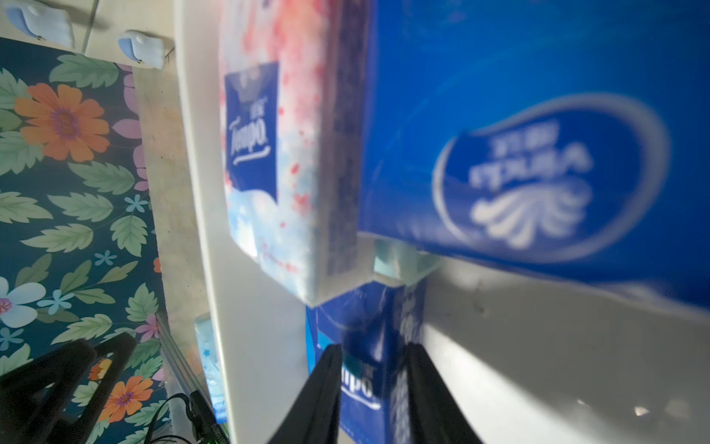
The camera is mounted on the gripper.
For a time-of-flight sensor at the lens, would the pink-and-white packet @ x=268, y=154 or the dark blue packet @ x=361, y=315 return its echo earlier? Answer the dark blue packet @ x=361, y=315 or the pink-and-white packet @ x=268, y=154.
The pink-and-white packet.
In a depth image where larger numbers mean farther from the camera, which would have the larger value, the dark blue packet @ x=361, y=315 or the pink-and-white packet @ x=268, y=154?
The dark blue packet.
